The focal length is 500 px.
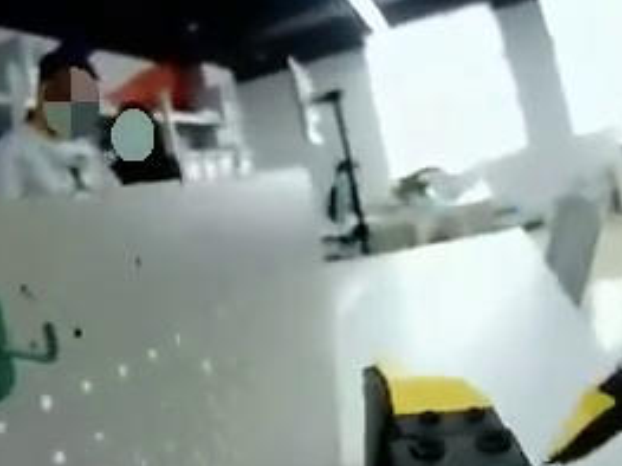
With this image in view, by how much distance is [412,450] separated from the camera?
8.6 centimetres

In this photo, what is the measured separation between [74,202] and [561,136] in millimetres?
5353

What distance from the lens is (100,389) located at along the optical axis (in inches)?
8.27

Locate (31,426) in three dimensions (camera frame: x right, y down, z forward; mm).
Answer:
(-103, 83, 169)

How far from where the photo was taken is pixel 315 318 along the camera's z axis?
0.51m

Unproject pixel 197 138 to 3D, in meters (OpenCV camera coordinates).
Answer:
(-1.009, -0.844, 4.355)

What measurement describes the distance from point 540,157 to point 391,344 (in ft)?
14.72

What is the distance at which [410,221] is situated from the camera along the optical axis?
3.36 m

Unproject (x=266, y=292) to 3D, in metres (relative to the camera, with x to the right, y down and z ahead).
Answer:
(-0.034, 0.047, 0.399)

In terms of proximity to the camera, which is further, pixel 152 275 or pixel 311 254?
pixel 311 254

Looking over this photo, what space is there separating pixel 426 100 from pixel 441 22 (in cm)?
84.4

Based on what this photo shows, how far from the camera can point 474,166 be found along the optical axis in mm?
4980

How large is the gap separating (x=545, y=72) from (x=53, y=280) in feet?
17.77

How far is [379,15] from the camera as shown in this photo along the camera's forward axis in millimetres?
4656

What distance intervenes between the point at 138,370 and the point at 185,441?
66mm

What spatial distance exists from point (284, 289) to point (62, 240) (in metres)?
0.26

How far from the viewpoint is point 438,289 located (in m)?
1.36

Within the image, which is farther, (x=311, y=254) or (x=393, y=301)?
(x=393, y=301)

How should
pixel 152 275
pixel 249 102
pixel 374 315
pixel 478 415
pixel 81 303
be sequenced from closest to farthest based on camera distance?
pixel 478 415 → pixel 81 303 → pixel 152 275 → pixel 374 315 → pixel 249 102

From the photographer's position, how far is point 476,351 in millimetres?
873

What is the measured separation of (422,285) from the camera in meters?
1.45

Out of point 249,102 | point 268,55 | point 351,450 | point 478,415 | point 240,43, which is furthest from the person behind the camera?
point 249,102
